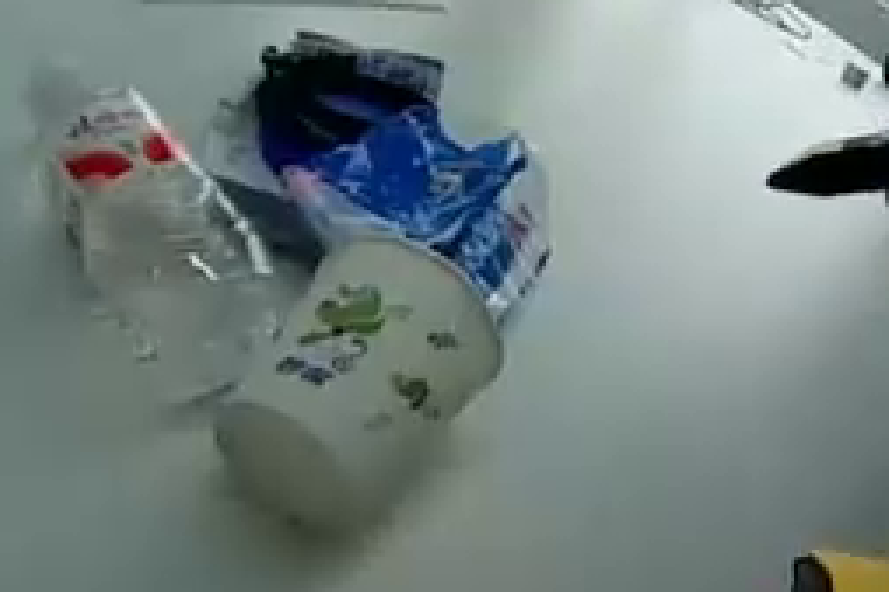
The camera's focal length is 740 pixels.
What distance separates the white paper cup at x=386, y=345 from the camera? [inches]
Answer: 8.6
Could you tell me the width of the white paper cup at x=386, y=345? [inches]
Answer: 2.2
